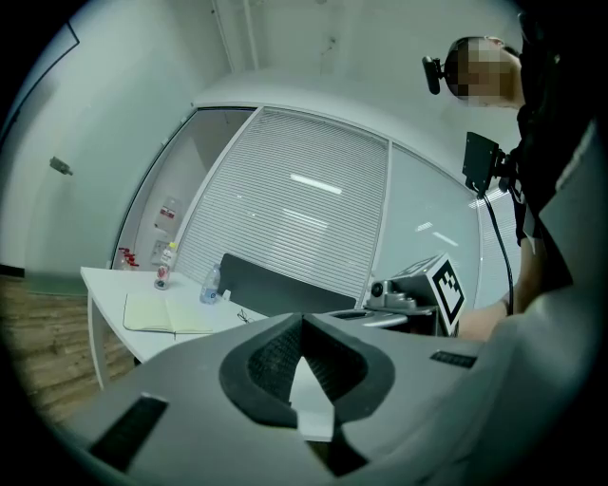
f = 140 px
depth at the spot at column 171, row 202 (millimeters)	1496
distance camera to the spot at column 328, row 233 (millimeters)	858
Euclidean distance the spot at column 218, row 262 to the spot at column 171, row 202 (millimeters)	1561
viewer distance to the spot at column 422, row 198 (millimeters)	927
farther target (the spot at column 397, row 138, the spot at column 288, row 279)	spot at column 397, row 138
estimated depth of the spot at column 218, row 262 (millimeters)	809
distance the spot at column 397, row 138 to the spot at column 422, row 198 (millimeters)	658
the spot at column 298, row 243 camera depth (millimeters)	843
